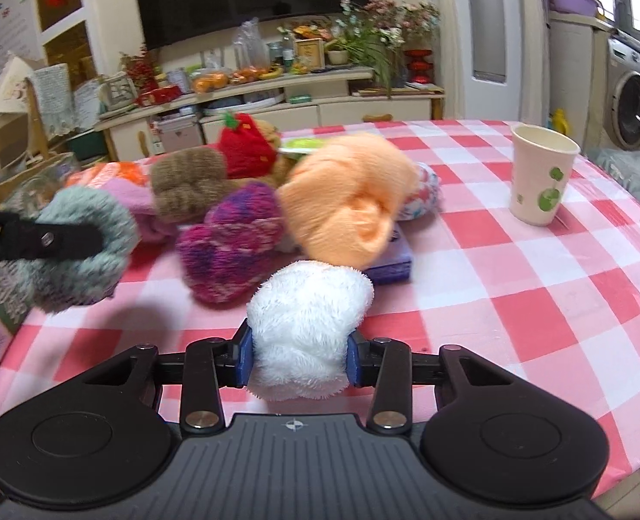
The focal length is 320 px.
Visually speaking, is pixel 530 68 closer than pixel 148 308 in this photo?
No

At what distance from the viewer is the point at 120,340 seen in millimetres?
198

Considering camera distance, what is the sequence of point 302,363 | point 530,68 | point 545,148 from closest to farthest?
point 302,363 → point 545,148 → point 530,68

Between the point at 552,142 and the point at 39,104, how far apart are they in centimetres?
181.4

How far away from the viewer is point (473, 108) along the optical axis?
114.3 cm

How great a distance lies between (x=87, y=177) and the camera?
27.6cm

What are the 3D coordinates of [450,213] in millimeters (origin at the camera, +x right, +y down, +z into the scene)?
(120, -41, 275)

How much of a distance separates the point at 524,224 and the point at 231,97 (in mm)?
1340

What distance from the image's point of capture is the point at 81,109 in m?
1.278

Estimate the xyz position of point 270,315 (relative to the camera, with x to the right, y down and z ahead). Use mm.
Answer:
(-17, 20, 114)

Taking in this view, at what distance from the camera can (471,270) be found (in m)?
0.217

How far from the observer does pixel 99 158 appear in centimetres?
134.4

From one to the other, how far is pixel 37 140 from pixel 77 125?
281 millimetres

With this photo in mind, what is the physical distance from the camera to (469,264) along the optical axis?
222 millimetres

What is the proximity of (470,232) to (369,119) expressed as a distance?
3.813 ft

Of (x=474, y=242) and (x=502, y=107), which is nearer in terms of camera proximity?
(x=474, y=242)

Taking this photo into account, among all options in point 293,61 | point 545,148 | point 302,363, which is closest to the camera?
point 302,363

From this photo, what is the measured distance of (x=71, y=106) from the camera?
3.953 feet

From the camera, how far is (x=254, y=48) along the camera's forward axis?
3.692ft

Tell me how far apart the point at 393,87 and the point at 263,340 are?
1.402m

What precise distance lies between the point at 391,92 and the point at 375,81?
0.273 ft

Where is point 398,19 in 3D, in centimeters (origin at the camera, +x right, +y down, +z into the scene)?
(38.0, -108.0, 112.4)

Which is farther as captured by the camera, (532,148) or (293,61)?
(293,61)
